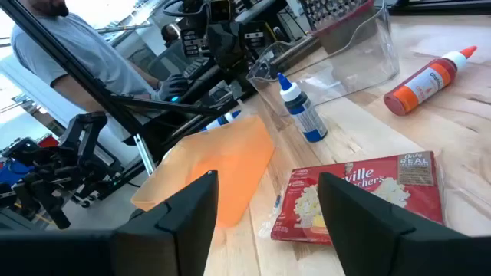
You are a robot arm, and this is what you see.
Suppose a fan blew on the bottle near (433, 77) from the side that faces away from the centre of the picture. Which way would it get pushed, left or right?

Left.

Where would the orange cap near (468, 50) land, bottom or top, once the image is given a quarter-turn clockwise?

Bottom.

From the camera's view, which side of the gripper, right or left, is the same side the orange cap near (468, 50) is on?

Right.

